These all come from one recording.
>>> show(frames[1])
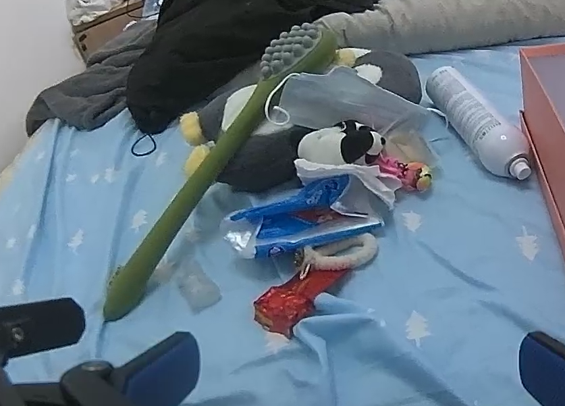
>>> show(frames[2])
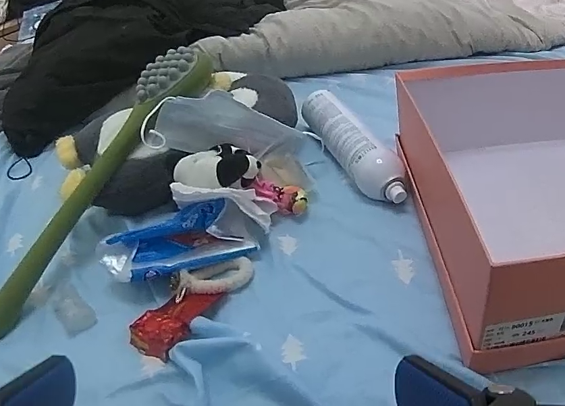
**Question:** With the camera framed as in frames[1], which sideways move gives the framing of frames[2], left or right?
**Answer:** Right.

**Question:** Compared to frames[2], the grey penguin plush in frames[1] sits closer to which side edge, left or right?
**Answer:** Right.

